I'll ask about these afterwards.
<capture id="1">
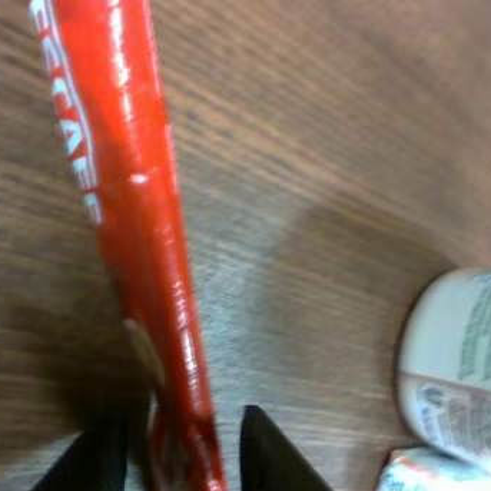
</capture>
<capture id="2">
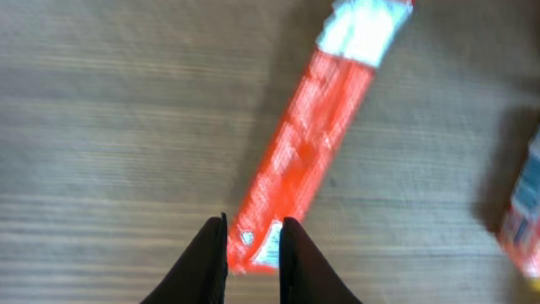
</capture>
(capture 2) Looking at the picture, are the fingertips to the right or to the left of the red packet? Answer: left
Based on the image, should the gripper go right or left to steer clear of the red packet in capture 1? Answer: right
